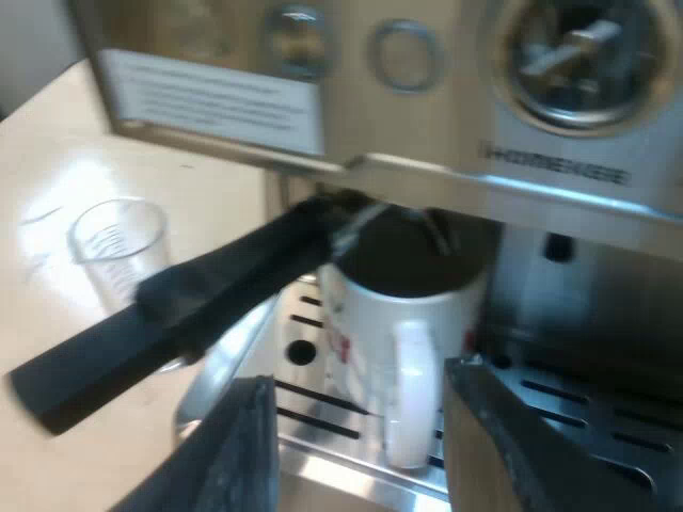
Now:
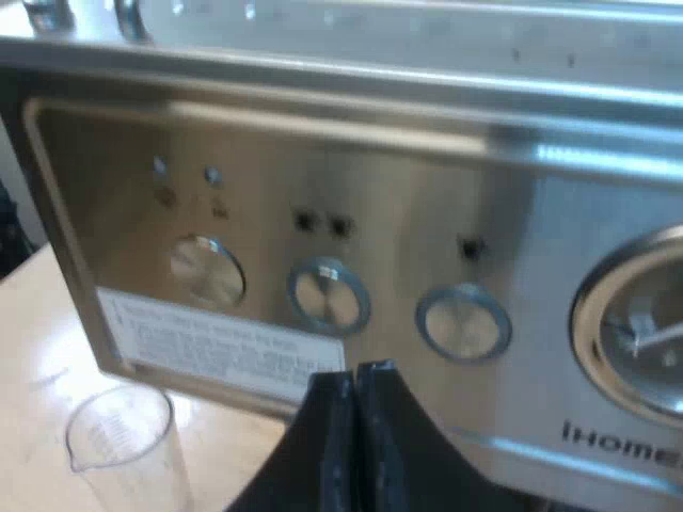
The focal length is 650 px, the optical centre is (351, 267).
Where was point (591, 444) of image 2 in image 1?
[500, 158]
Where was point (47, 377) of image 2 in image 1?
[39, 215]
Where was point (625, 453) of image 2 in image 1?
[525, 164]
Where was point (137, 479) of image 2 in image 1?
[135, 274]
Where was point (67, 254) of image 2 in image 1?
[79, 15]
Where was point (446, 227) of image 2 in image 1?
out of view
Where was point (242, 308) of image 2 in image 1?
[228, 58]
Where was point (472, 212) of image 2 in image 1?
out of view
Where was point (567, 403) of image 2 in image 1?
[483, 123]
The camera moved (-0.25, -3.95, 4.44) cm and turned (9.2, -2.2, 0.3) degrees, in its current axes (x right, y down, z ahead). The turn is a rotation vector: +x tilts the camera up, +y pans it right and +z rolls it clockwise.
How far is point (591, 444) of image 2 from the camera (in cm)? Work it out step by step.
Match in image 1: (500, 158)
Lens distortion: small
Without the rotation = (500, 158) rotated by (-9.2, 2.2, -0.3) degrees = (524, 262)
Disparity in y = 262 - 444 = -182 px
Pixels from centre = 262 - 267 = -5 px
Depth = (focal length * move down - pixels from centre * move ahead) / disparity = (650 * (-3.95) - (-5) * 4.44) / (-182) = (-2567.5 - (-22.2)) / (-182) = -2545.3 / (-182) = 14.0 cm
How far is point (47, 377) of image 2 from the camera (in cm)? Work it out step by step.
Match in image 1: (39, 215)
Lens distortion: small
Without the rotation = (39, 215) rotated by (-9.2, 2.2, -0.3) degrees = (69, 321)
Disparity in y = 321 - 377 = -56 px
Pixels from centre = 321 - 267 = 54 px
Depth = (focal length * move down - pixels from centre * move ahead) / disparity = (650 * (-3.95) - 54 * 4.44) / (-56) = (-2567.5 - 239.76) / (-56) = -2807.26 / (-56) = 50.1 cm
